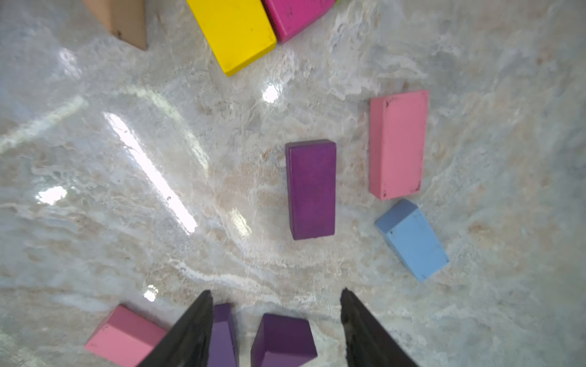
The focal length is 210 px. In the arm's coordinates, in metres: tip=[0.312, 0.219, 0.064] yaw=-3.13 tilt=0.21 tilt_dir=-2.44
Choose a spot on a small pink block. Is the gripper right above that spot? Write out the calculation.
Small pink block: pixel (397, 111)
Going straight down, the gripper lands at: (268, 231)
Offset right in the image ~ 0.074 m
Offset up in the image ~ 0.078 m
Image right, in the arm's axes = (cos(yaw), sin(yaw)) = (cos(-3.13), sin(-3.13)) = (-1.000, -0.012)
Image up, in the arm's axes = (-sin(yaw), cos(yaw)) = (0.012, -1.000)
Move = offset right * image right + offset up * image up = 0.074 * (-1.000, -0.012) + 0.078 * (0.012, -1.000) = (-0.073, -0.079) m
New position = tip + move = (0.312, 0.219) + (-0.073, -0.079) = (0.239, 0.140) m
Distance to move = sqrt((-0.073)**2 + (-0.079)**2) = 0.108 m
Lined up (within 0.02 m)? 0.108 >= 0.02, so no
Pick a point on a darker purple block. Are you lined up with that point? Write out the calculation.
Darker purple block: pixel (222, 343)
Going straight down, the gripper lands at: (268, 231)
Offset right in the image ~ -0.037 m
Offset up in the image ~ -0.082 m
Image right, in the arm's axes = (cos(yaw), sin(yaw)) = (cos(-3.13), sin(-3.13)) = (-1.000, -0.012)
Image up, in the arm's axes = (-sin(yaw), cos(yaw)) = (0.012, -1.000)
Move = offset right * image right + offset up * image up = -0.037 * (-1.000, -0.012) + (-0.082) * (0.012, -1.000) = (0.036, 0.082) m
New position = tip + move = (0.312, 0.219) + (0.036, 0.082) = (0.348, 0.301) m
Distance to move = sqrt(0.036**2 + 0.082**2) = 0.090 m
Lined up (within 0.02 m)? 0.090 >= 0.02, so no
